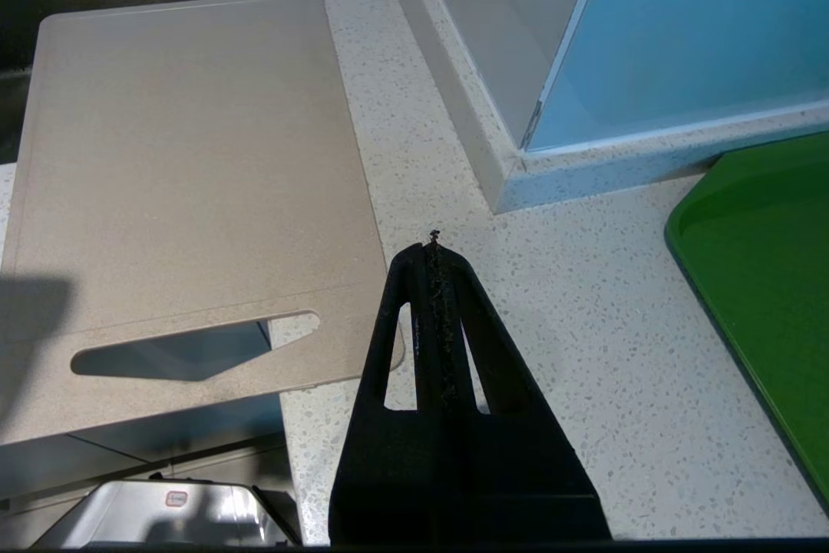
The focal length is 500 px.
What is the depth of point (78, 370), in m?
0.297
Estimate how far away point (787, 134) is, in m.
0.374
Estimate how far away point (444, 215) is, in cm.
34.9
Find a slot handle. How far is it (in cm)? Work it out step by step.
Position in the image: (192, 354)
Endpoints: (79, 375), (271, 342)
Apparent span = sqrt((271 - 79)**2 + (375 - 342)**2) = 195 px
True span ~ 11.5 cm
Depth = focal length * true span / apparent span = 500 * 11.5 / 195 = 29.5 cm
